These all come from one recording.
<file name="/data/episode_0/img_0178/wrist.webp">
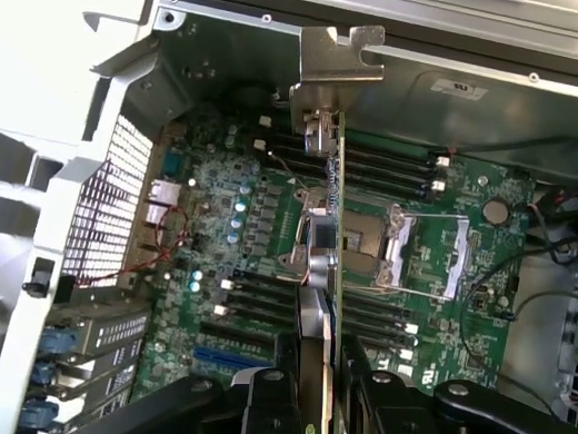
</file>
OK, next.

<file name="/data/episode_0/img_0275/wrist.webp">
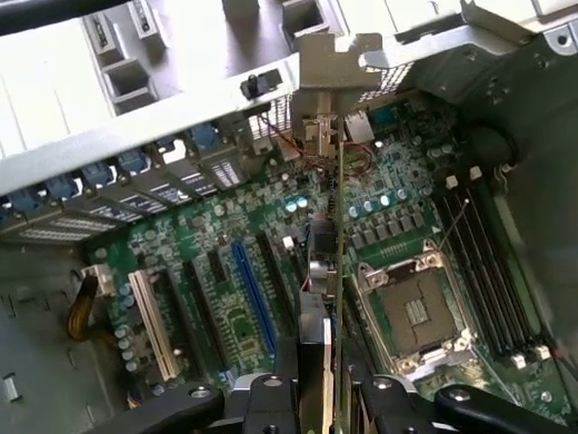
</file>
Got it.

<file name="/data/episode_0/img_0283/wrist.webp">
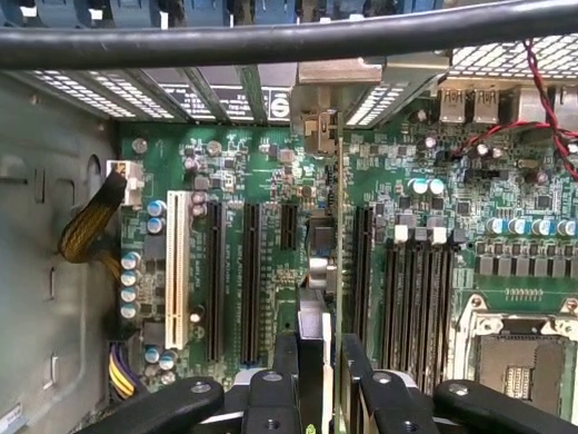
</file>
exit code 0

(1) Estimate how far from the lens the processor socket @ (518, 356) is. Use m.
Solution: Roughly 0.248 m.
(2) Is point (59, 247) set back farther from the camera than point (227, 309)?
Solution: No.
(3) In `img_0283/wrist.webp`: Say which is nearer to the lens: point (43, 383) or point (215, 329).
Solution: Point (43, 383).
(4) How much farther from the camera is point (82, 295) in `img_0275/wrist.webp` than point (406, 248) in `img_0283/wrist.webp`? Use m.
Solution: 0.037 m.
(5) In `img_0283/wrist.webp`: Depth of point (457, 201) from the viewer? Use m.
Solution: Roughly 0.248 m.
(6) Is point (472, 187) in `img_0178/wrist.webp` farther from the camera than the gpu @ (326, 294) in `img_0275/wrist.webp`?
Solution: Yes.
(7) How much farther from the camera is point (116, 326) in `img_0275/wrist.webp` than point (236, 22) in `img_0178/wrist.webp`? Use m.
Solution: 0.115 m.
